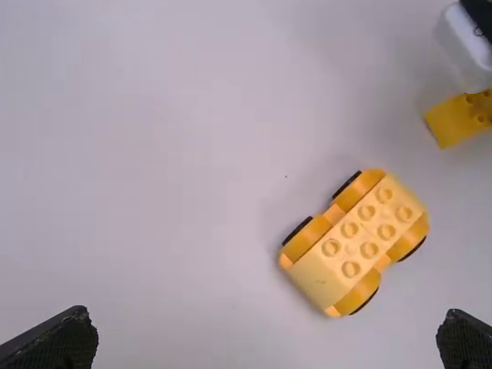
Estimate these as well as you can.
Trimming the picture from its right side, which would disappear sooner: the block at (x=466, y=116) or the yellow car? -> the block
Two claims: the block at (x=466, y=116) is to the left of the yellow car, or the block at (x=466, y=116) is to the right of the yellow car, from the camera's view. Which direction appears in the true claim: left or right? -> right
